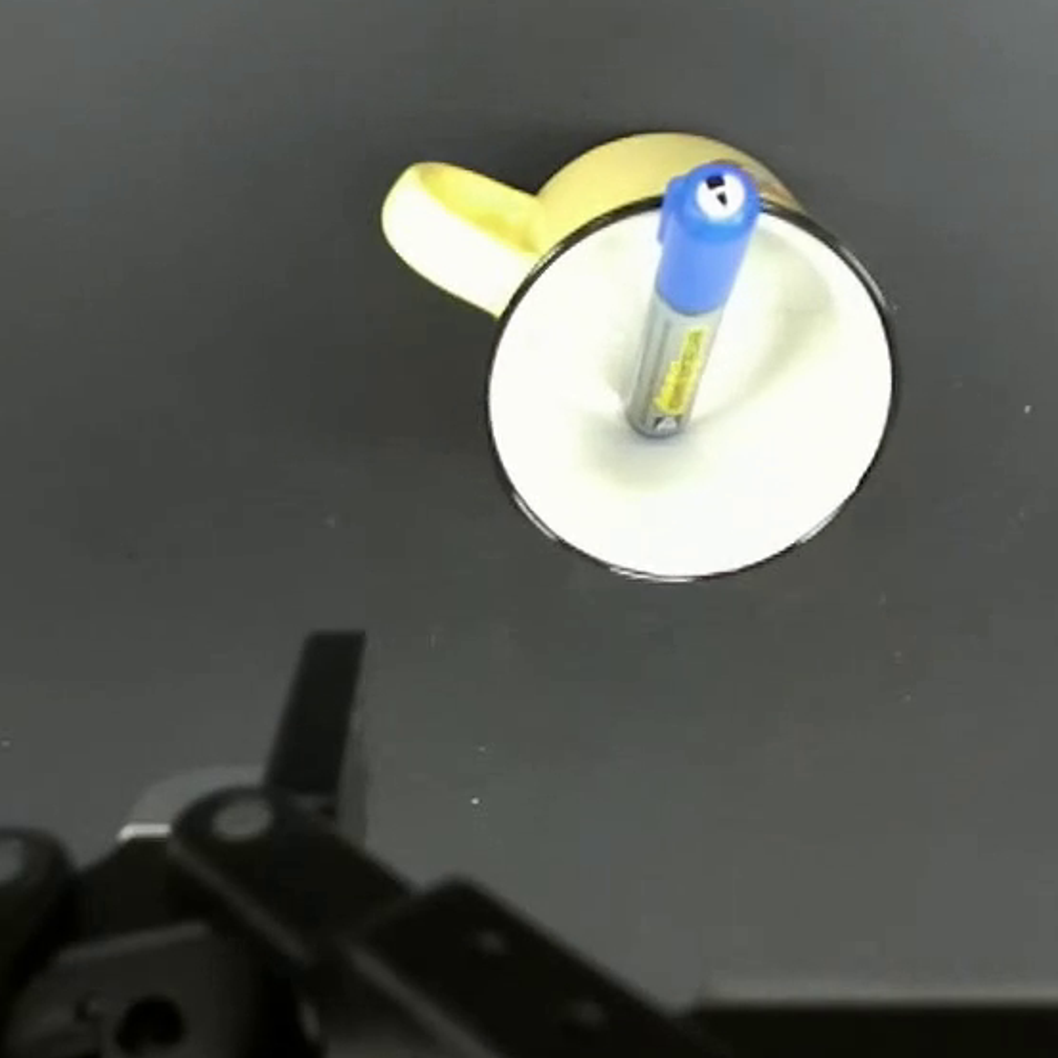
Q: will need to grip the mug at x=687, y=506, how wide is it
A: 8.8 centimetres
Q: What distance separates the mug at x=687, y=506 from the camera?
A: 33.8 centimetres
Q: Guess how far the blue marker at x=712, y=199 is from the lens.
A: 27.6 centimetres
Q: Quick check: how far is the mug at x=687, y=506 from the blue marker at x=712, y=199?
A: 8.6 centimetres
